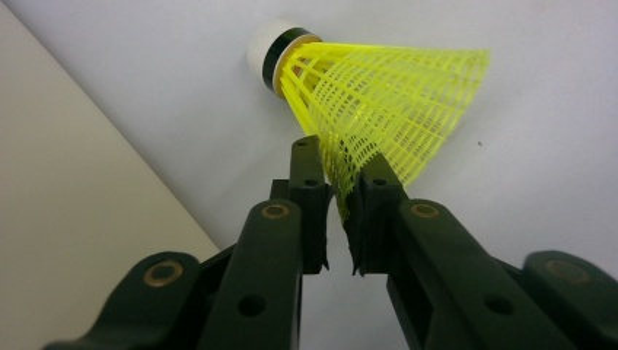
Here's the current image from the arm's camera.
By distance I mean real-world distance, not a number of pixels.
distance from the spot at (200,274) to the spot at (187,15)?
Looks like 13.2 centimeters.
Camera-wise, the spot at (299,31) or the spot at (190,232), which is closer?
Closer: the spot at (299,31)
I want to know how far the spot at (515,180) is from the camera.
I'd estimate 12.7 centimeters.
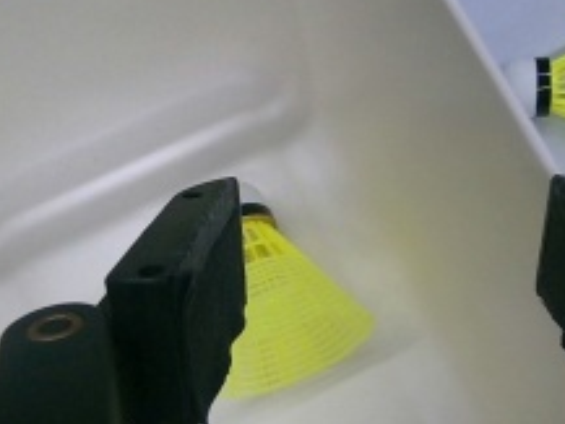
distance from the spot at (113,344) to the spot at (305,271)?
Looks like 15.7 centimeters.
Camera-wise, the spot at (178,409) or the spot at (246,102), which is closer?
Closer: the spot at (178,409)
I want to know how far the spot at (394,225) is from the camera.
I'd estimate 23.1 centimeters.
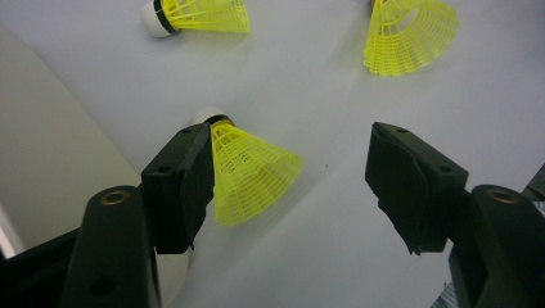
distance from the spot at (406,205) to the spot at (94,213)?
Looks like 8.6 centimeters.
Camera-wise, the spot at (370,58) or the spot at (510,199), which is closer?
Closer: the spot at (510,199)
I want to know how far the spot at (406,205) is from the camera.
I'd estimate 8.5 centimeters.
